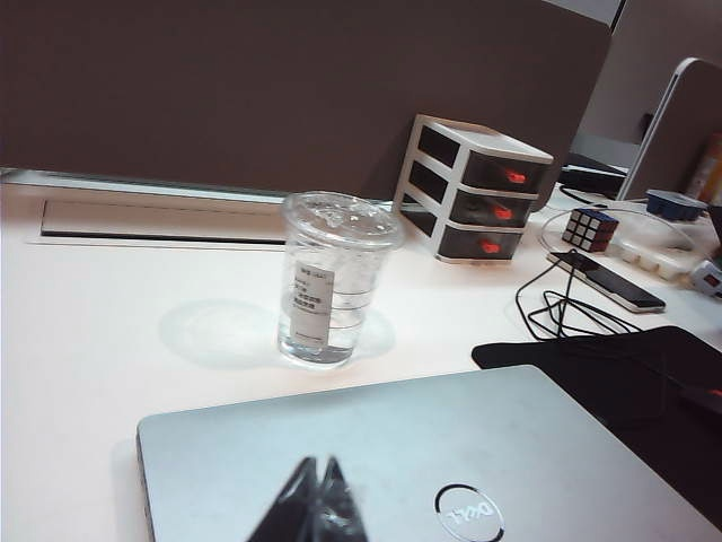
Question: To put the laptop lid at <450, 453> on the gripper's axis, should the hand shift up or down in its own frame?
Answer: It's down in the gripper's frame.

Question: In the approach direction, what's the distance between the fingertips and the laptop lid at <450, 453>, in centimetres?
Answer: Approx. 16.7 centimetres.

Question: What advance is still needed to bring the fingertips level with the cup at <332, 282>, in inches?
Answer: About 9.9 inches, forward only.

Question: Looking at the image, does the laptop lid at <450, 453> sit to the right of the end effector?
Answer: Yes.

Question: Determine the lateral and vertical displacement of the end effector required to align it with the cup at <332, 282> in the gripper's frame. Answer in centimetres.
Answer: You'd move 2.1 centimetres to the left and 10.4 centimetres down.

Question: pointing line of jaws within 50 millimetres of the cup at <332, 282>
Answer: No.

